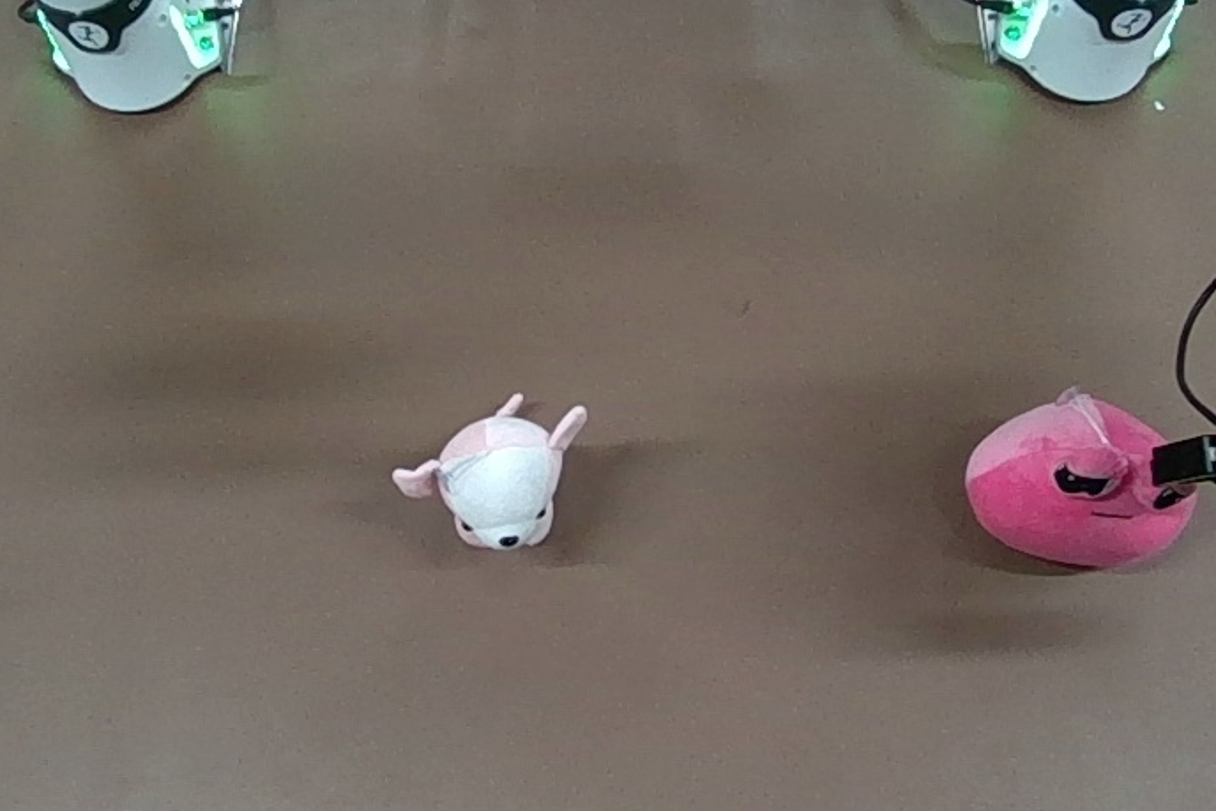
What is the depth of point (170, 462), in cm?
115.1
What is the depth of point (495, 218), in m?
1.24
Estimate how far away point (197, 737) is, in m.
1.05
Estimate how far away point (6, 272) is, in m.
1.22
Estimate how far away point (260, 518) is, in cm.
113.1
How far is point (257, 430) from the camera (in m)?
1.16
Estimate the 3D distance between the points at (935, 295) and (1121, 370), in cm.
19.5
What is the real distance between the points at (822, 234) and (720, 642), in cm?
45.1
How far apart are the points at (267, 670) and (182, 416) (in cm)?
27.9
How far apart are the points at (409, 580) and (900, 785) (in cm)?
48.4
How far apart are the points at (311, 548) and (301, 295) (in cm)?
27.4
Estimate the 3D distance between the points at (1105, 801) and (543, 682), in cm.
50.3
